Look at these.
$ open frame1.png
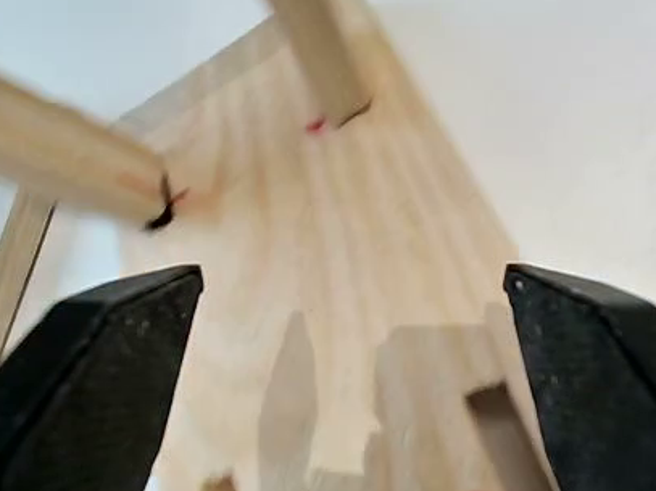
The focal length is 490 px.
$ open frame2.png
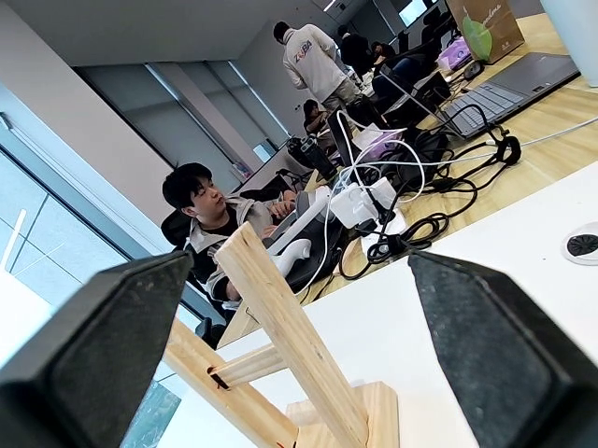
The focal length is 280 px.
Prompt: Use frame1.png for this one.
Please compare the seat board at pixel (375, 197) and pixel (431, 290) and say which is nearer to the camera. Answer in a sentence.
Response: Weighing the seat board at pixel (375, 197) against pixel (431, 290) for camera distance, the nearer is pixel (431, 290).

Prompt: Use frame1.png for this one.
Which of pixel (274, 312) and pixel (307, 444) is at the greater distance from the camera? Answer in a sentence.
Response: In terms of distance to the camera, between pixel (274, 312) and pixel (307, 444) the larger belongs to pixel (274, 312).

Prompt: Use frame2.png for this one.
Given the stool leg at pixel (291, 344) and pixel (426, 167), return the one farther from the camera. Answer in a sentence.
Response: Of the stool leg at pixel (291, 344) and pixel (426, 167), the one with the larger depth is pixel (426, 167).

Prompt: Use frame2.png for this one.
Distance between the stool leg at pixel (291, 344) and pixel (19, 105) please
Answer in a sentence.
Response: The 3D distance between the stool leg at pixel (291, 344) and pixel (19, 105) comes to 190.4 cm.

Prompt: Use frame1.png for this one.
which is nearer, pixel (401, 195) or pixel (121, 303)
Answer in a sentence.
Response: Out of pixel (401, 195) and pixel (121, 303), closest to the camera is pixel (121, 303).

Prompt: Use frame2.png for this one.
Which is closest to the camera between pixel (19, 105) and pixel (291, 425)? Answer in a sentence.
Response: Between pixel (19, 105) and pixel (291, 425), the one more in the foreground is pixel (291, 425).

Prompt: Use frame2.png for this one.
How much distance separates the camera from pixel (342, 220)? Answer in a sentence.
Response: The range from the camera to pixel (342, 220) is 62.5 cm.

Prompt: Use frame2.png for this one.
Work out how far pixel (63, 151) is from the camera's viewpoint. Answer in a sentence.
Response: The distance from the camera to pixel (63, 151) comes out to 143.7 cm.

